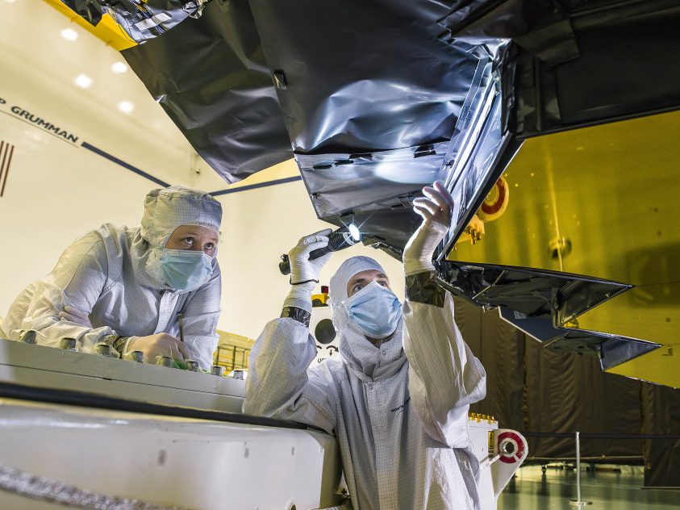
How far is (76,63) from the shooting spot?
284 inches

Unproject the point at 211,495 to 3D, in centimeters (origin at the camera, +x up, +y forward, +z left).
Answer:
(-36, 86, 19)

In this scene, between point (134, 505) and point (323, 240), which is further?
point (323, 240)

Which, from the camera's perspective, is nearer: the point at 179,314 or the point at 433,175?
the point at 433,175

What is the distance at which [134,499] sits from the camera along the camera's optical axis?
66 cm

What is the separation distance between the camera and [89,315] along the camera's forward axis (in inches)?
94.7

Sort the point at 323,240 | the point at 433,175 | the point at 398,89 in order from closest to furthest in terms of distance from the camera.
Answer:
1. the point at 398,89
2. the point at 433,175
3. the point at 323,240

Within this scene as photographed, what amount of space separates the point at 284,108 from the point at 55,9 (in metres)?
6.87

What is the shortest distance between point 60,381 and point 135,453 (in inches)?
29.2

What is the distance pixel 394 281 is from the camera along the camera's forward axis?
7.16 metres

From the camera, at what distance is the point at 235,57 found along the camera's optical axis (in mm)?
1557

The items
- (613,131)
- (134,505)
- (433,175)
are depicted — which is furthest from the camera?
(433,175)

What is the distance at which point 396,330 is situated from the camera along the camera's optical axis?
1972 millimetres

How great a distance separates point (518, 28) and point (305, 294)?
4.25ft

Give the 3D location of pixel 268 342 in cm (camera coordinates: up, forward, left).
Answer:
(-29, 189, 23)

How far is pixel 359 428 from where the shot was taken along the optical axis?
179 centimetres

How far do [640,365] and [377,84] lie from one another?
57.4 inches

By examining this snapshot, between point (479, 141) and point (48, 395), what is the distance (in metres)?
1.01

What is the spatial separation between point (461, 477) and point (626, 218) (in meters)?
0.90

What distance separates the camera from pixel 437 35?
1.24 metres

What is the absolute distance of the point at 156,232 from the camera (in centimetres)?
247

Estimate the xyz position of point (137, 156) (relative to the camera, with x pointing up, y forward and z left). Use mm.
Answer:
(1327, 7898, 2738)

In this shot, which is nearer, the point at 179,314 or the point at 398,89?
the point at 398,89
